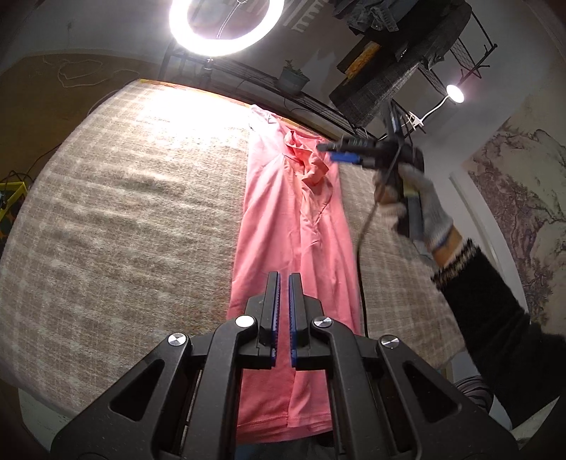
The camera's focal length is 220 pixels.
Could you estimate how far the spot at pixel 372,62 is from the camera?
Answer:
Looks like 0.727 metres.
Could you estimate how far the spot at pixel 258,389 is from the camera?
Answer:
Looks like 0.171 metres.
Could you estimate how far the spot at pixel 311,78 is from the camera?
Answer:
Looks like 1.189 metres.
